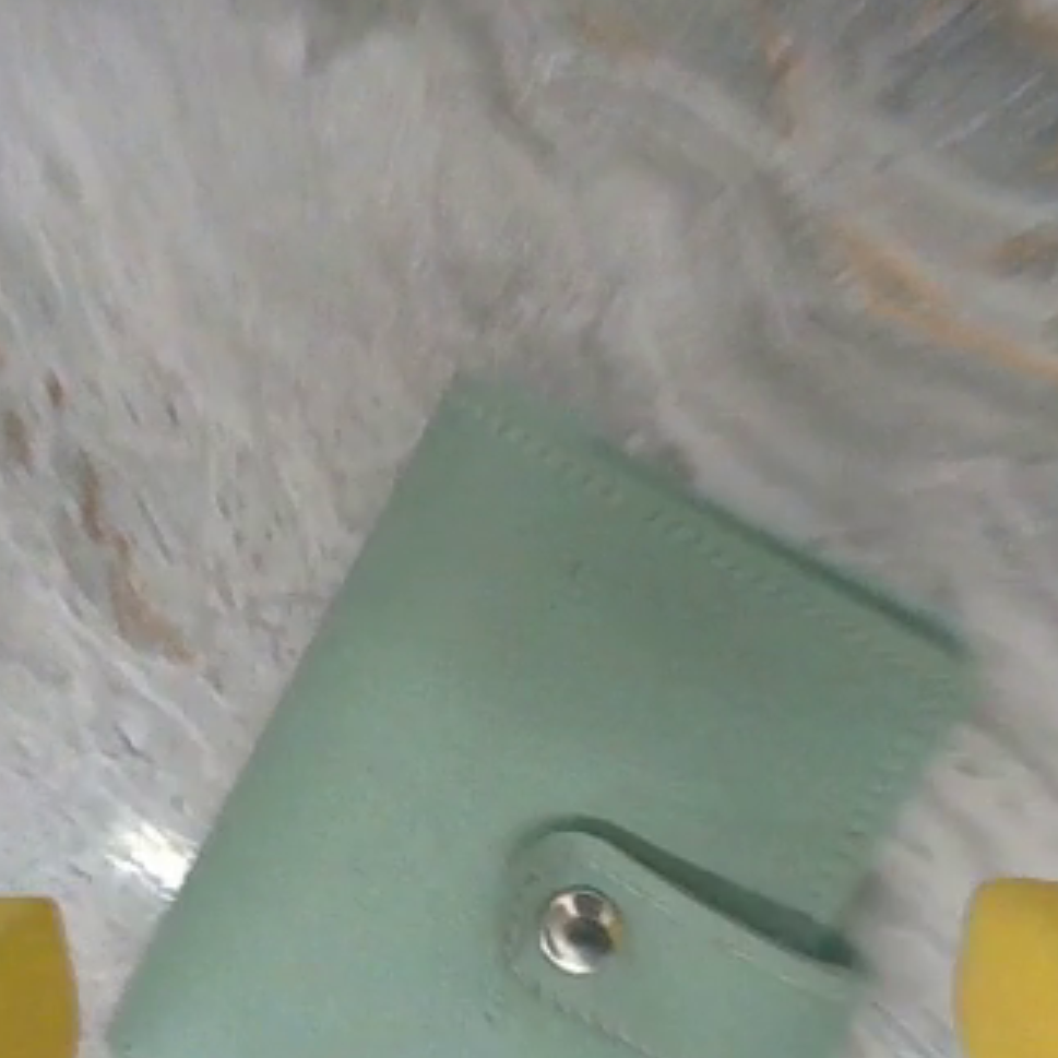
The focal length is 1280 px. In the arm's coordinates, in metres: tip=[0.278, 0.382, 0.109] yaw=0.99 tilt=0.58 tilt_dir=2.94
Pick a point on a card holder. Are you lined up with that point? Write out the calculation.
Card holder: pixel (492, 833)
Going straight down, the gripper lands at: (637, 806)
Gap right in the picture ≈ -0.017 m
Gap up in the picture ≈ -0.003 m
Picture right, in the arm's axes = (cos(yaw), sin(yaw)) = (cos(0.99), sin(0.99)) = (0.549, 0.836)
Picture up, in the arm's axes = (-sin(yaw), cos(yaw)) = (-0.836, 0.549)
Move = gap right × picture right + gap up × picture up = -0.017 × (0.549, 0.836) + (-0.003) × (-0.836, 0.549) = (-0.007, -0.016) m
Target = tip + move = (0.278, 0.382) + (-0.007, -0.016) = (0.271, 0.366) m
Distance to move = √((-0.007)² + (-0.016)²) = 0.017 m
Lined up (within 0.02 m)? 0.017 < 0.02, so yes
